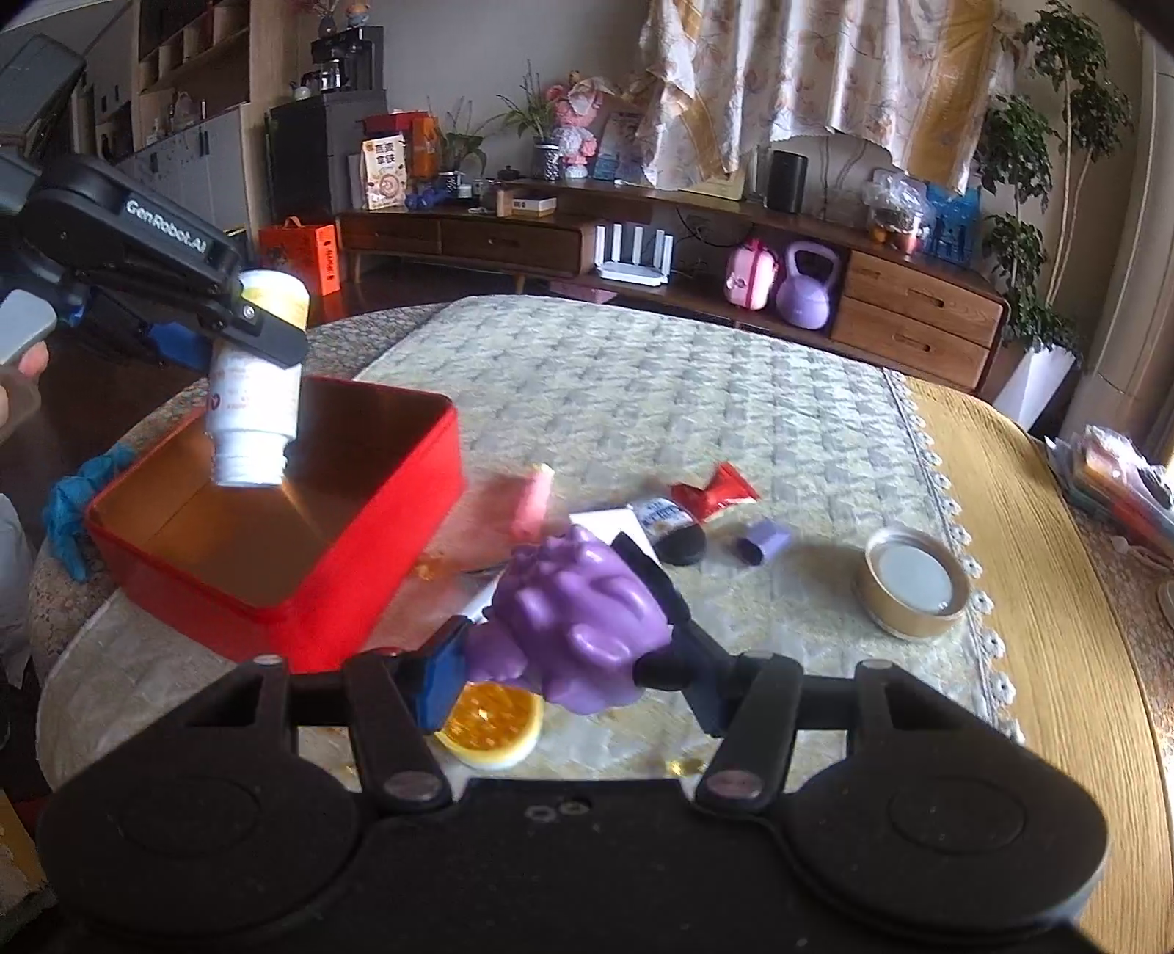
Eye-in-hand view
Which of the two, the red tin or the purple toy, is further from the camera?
the red tin
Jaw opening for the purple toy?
approximately 3.6 cm
